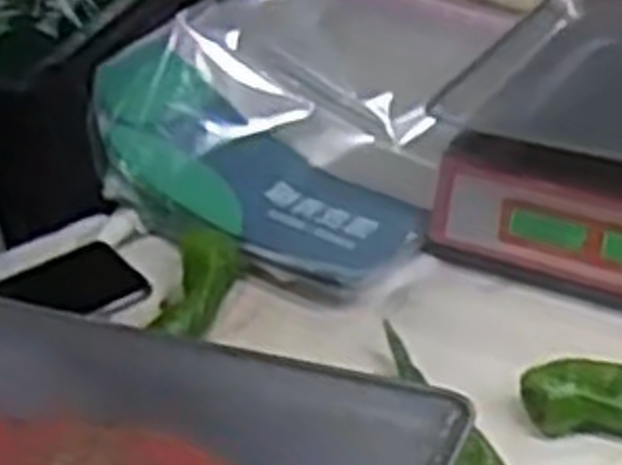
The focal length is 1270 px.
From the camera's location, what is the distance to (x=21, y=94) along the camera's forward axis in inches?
34.53

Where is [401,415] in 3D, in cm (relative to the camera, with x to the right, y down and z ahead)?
(4.2, 8.5, 59.0)

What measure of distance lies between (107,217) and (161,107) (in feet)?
0.38

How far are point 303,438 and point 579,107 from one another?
37.3 cm

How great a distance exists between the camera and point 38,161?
89.7cm

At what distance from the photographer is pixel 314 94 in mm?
1048

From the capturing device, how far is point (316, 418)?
0.60 meters

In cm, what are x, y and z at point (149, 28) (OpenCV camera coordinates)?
(-12.9, -16.3, 103.0)

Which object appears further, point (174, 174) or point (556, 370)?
point (174, 174)

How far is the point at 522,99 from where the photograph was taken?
0.88 m

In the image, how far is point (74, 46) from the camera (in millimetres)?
949

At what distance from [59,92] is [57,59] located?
30 millimetres

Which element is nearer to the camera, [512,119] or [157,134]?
[512,119]

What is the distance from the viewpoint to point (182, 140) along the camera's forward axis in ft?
3.26

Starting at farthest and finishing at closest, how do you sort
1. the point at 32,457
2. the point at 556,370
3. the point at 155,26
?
the point at 155,26
the point at 556,370
the point at 32,457

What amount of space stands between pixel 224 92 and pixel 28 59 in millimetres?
178

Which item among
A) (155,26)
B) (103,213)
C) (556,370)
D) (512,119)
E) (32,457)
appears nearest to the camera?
(32,457)

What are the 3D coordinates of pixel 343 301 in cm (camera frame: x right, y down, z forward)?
(2.2, 4.7, 86.1)

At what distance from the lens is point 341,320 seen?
859 millimetres

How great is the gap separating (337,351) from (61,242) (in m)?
0.20

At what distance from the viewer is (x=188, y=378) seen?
25.42 inches

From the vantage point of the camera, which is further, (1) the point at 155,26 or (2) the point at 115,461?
(1) the point at 155,26

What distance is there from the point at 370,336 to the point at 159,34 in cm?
33.7
